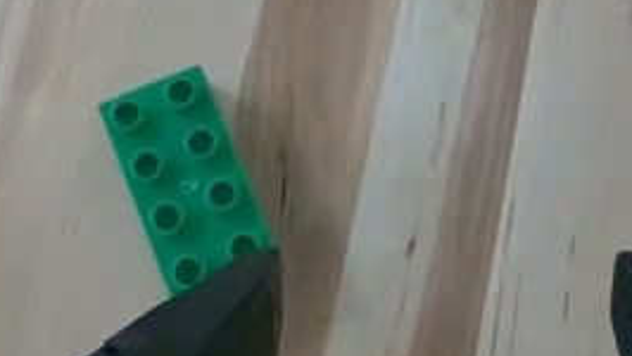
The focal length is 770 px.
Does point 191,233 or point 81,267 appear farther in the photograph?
point 81,267

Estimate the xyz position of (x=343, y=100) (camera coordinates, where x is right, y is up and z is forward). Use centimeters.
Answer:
(0.9, 2.4, 24.3)

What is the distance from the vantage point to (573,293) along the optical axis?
22.9cm

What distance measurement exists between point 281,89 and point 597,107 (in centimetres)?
10.1

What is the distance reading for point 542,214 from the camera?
0.767 feet

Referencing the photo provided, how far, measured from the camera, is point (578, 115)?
239 millimetres

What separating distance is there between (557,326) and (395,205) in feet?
0.20

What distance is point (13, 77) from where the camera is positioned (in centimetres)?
25.0

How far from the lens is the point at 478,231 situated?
234mm

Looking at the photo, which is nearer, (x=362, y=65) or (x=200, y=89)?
(x=200, y=89)

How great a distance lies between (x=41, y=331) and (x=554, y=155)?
164 mm

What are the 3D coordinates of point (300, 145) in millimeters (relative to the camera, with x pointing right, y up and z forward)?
(-4, 10, 242)

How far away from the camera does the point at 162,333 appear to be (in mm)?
79

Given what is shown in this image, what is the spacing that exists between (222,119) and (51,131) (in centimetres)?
6.0

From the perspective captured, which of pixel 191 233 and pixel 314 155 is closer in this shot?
pixel 191 233

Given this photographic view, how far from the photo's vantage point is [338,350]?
9.06 inches

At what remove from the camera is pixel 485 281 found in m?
0.23

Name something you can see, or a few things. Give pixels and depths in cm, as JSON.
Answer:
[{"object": "green block", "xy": [179, 179], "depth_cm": 21.9}]
